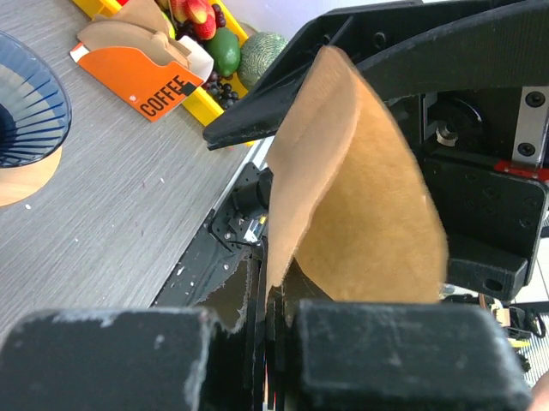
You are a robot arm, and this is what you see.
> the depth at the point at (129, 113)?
Maybe 19.9 inches.
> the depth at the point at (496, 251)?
Maybe 6.0 inches.
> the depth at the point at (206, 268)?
Maybe 21.5 inches.
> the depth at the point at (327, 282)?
Maybe 4.9 inches.
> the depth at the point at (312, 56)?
Maybe 6.1 inches.
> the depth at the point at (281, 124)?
Maybe 5.1 inches.
